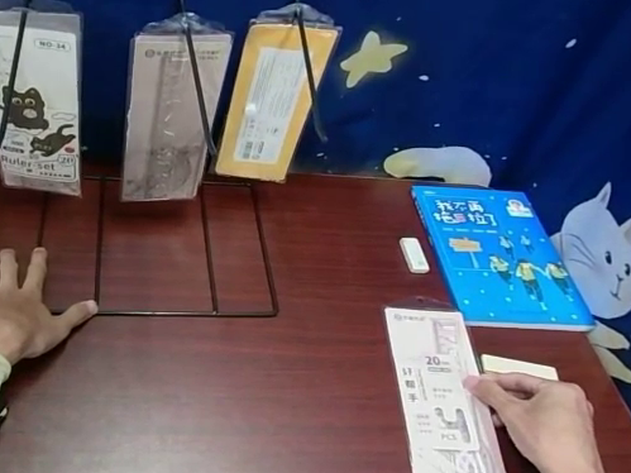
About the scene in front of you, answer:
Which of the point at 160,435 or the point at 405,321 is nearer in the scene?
the point at 160,435

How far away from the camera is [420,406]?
2.003 ft

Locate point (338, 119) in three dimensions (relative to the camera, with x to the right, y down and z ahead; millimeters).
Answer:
(25, -152, 711)

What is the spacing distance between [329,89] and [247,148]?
0.385ft

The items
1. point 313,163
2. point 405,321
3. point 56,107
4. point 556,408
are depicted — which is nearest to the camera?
point 56,107

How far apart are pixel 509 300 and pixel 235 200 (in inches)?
13.09

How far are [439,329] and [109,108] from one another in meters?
0.437

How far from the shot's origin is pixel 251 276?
2.167 ft

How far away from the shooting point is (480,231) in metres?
0.792

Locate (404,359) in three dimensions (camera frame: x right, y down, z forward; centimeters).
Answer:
(8.6, 13.7, 64.1)

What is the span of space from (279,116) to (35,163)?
254 millimetres

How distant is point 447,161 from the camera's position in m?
0.808

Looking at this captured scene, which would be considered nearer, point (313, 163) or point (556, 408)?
point (556, 408)

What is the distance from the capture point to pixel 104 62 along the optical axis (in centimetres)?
55.6

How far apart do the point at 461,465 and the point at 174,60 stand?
468 mm

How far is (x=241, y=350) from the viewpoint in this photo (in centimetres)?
59.8

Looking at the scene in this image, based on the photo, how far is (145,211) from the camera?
67.5cm

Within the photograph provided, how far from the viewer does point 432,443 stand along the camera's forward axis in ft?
1.925

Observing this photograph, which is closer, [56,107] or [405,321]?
[56,107]

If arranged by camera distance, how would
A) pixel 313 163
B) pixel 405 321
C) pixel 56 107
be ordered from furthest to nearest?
pixel 313 163 > pixel 405 321 > pixel 56 107

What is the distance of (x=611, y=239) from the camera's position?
2.316 feet

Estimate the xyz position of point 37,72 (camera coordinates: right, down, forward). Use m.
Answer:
(-0.235, -0.156, 0.470)

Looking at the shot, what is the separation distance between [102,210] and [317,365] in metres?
0.304
